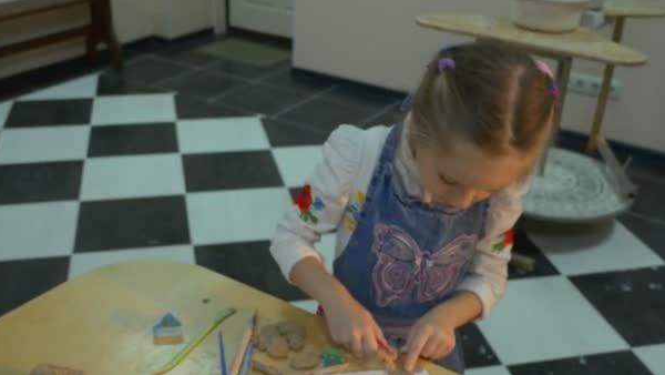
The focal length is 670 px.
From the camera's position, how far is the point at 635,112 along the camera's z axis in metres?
2.59

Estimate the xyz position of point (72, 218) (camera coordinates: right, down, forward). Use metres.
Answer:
(-0.78, 0.09, 2.01)

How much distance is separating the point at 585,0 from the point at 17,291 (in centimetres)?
162

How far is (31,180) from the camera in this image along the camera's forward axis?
7.28 ft

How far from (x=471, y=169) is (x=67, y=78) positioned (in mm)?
2824

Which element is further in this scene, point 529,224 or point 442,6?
point 442,6

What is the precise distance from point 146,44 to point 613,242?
8.77 feet

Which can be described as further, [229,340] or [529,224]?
[529,224]

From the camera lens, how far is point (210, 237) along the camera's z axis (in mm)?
1954

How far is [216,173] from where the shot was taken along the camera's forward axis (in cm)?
232

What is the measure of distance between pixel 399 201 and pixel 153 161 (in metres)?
1.65

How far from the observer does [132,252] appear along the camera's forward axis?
6.13 feet

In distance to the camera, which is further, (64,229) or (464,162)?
(64,229)

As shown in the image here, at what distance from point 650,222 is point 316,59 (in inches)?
67.8

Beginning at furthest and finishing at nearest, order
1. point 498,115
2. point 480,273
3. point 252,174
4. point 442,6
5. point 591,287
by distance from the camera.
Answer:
point 442,6, point 252,174, point 591,287, point 480,273, point 498,115

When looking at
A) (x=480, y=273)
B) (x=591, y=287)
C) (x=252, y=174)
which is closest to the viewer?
(x=480, y=273)

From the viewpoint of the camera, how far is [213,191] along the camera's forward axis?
86.8 inches

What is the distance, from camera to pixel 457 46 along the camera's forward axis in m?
0.78

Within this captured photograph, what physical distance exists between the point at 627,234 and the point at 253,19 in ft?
8.42

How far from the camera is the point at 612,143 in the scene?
2680mm

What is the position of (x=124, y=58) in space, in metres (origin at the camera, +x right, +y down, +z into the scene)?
(-1.08, -0.67, 3.49)

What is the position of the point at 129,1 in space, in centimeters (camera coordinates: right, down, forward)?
(-106, -97, 352)

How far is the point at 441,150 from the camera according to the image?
0.75 metres
